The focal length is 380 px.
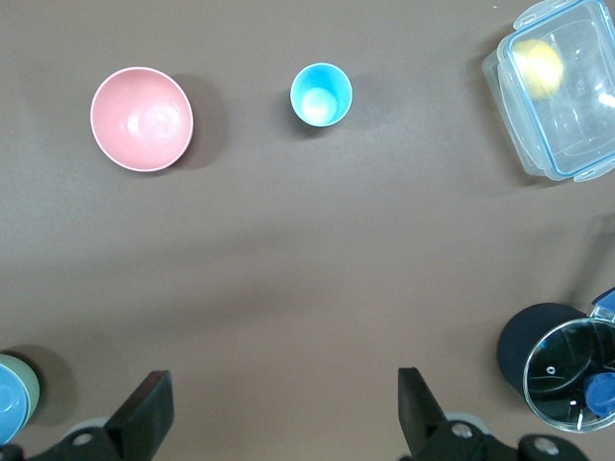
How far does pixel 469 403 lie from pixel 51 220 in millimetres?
719

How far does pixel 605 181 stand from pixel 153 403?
682 millimetres

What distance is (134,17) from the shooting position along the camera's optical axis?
53.9 centimetres

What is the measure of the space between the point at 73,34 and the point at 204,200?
0.29 m

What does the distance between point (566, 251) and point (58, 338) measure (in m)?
0.81

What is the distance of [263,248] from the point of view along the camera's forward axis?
58.3cm

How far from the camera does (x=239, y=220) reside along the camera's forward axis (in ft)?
1.89

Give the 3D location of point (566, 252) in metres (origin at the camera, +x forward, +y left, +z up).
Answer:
(0.585, -0.403, -0.035)

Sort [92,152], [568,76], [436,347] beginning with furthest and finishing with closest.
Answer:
1. [436,347]
2. [92,152]
3. [568,76]

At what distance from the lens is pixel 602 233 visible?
1.904 ft

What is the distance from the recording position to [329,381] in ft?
2.01

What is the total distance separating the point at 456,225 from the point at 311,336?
282 millimetres

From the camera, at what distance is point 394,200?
0.57 m

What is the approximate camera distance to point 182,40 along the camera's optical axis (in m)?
0.54

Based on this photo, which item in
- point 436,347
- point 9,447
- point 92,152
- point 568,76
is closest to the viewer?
point 9,447

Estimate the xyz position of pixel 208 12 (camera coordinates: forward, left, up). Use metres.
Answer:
(0.538, 0.139, 0.306)

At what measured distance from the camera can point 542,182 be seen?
0.57 m

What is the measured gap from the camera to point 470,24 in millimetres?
540

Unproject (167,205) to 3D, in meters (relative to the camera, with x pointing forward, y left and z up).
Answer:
(0.574, 0.209, 0.038)

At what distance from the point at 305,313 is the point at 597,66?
20.68 inches

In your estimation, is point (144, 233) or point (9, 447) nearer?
point (9, 447)

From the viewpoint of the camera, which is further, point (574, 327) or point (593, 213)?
point (593, 213)
